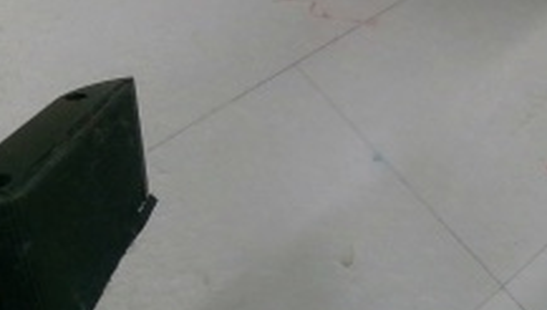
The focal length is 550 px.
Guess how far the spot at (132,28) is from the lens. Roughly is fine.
19 cm
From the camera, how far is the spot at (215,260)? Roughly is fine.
15 cm
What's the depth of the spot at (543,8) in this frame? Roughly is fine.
19 cm
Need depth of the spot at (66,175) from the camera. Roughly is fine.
8 cm
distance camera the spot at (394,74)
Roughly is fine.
18 cm
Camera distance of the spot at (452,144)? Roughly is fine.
16 cm
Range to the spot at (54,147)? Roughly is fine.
8 cm
